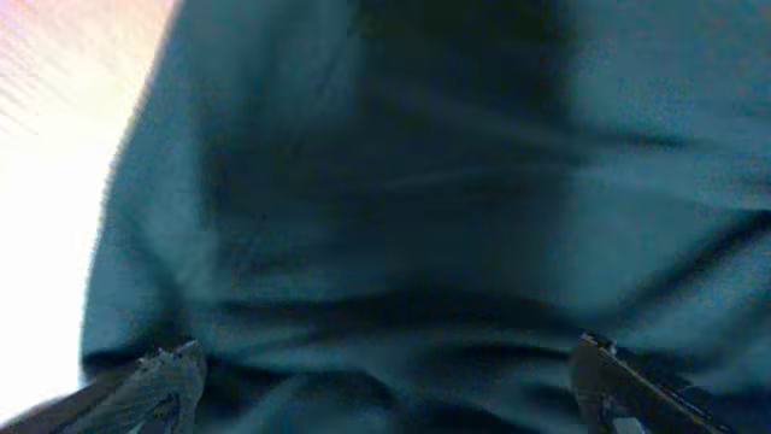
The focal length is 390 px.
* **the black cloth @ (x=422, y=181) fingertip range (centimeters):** 10
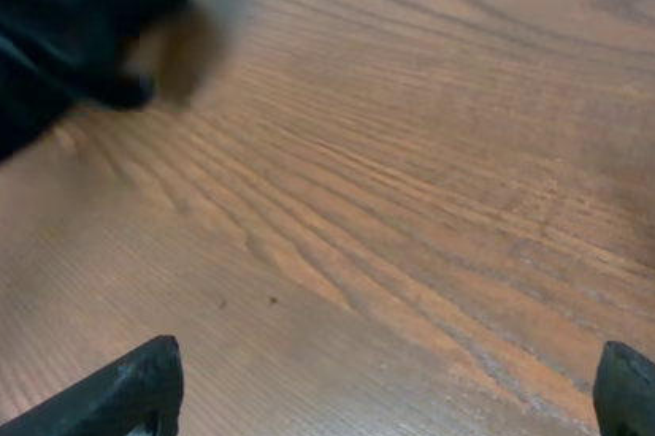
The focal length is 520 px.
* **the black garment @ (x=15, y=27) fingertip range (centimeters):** 44
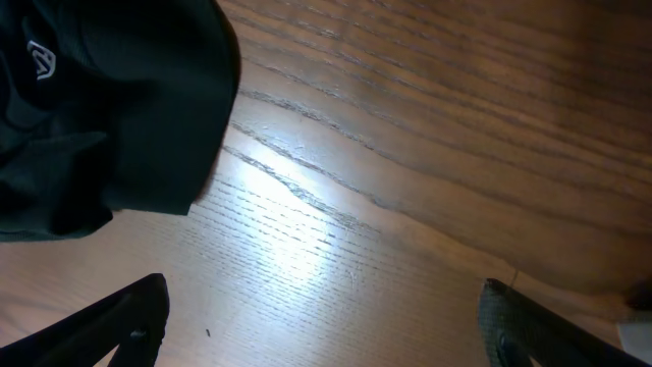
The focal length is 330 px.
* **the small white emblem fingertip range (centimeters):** 16
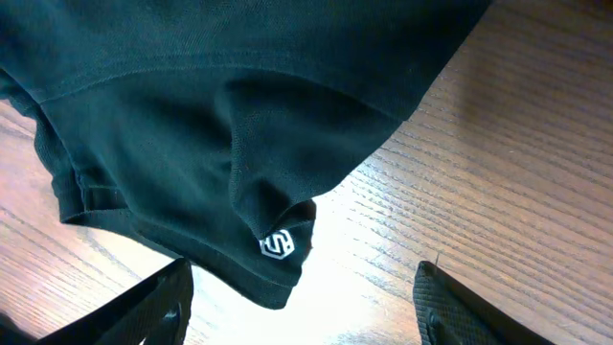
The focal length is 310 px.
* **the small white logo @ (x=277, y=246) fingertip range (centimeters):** 7
